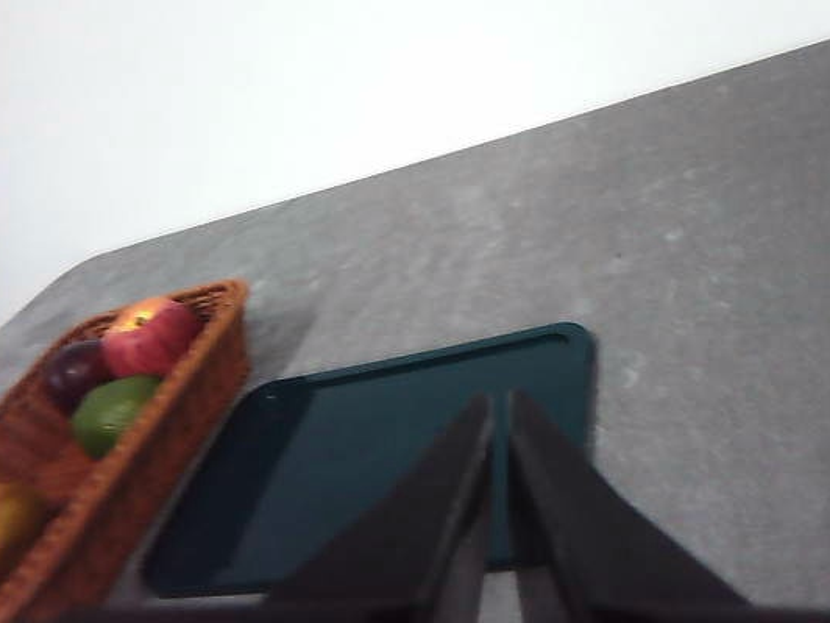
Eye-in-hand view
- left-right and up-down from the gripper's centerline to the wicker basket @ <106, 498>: left by 8.8 inches and down by 8.2 inches
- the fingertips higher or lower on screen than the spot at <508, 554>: higher
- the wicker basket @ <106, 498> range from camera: 15.9 inches
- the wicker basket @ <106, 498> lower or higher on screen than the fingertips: lower
